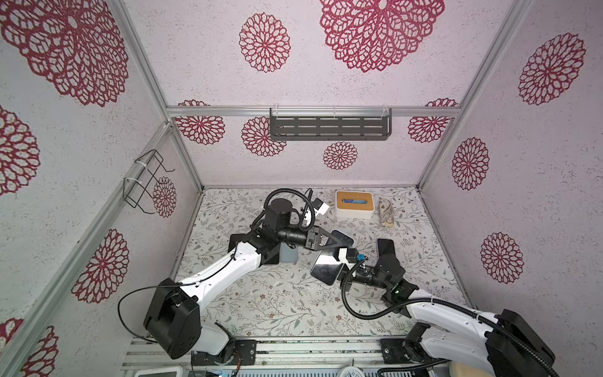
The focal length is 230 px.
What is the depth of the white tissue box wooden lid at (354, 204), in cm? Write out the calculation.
Edges: (354, 190), (354, 218)
Physical span ≈ 13.7 cm
Span in the image = 218 - 190 = 28 px
Depth = focal length × physical span / span in the image = 230 × 13.7 / 28 = 112.5 cm
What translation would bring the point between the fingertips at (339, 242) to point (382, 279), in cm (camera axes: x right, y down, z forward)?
10.6, 9.1, -4.8
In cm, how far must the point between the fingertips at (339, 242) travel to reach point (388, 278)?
15.6
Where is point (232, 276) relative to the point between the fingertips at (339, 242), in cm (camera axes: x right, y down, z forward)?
-26.0, 5.3, -15.2
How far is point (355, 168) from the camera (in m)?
1.210
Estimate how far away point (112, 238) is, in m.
0.701
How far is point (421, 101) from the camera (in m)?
0.933
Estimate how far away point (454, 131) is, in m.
1.004
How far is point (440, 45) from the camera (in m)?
0.787
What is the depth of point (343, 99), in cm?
92.8
